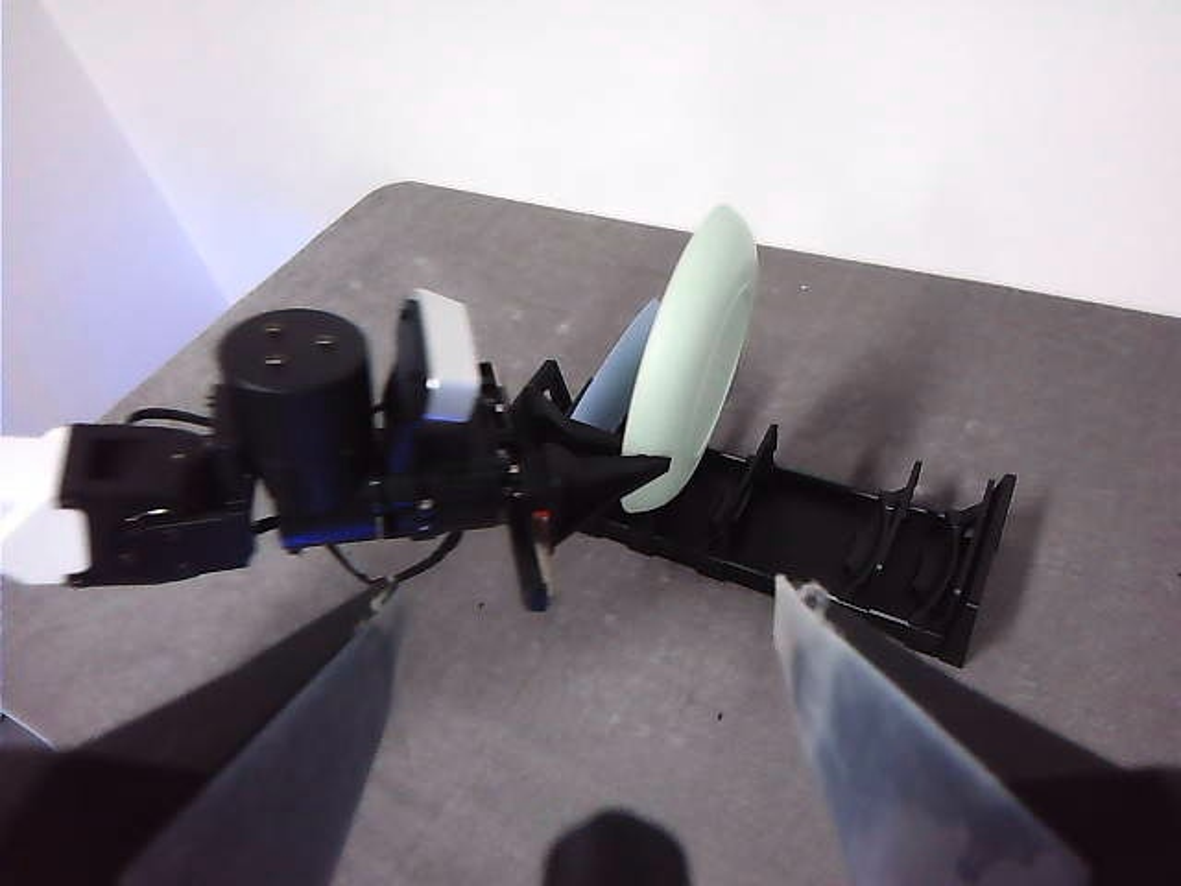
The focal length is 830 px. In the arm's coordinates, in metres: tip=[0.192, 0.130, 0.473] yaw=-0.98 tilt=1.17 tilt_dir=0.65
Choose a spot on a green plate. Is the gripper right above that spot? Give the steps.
Green plate: pixel (692, 360)
Going straight down, the gripper lands: below the picture
Gap right in the picture ≈ 0.025 m
Gap up in the picture ≈ 0.292 m
Picture right, in the arm's axes = (cos(yaw), sin(yaw)) = (cos(-0.98), sin(-0.98)) = (0.557, -0.830)
Picture up, in the arm's axes = (-sin(yaw), cos(yaw)) = (0.830, 0.557)
Move = gap right · picture right + gap up · picture up = 0.025 · (0.557, -0.830) + 0.292 · (0.830, 0.557) = (0.256, 0.142) m
Goal = tip + move = (0.192, 0.130) + (0.256, 0.142) = (0.448, 0.272) m
Distance to move = √(0.256² + 0.142²) = 0.293 m
Lined up (within 0.02 m)? 0.293 ≥ 0.02, so no
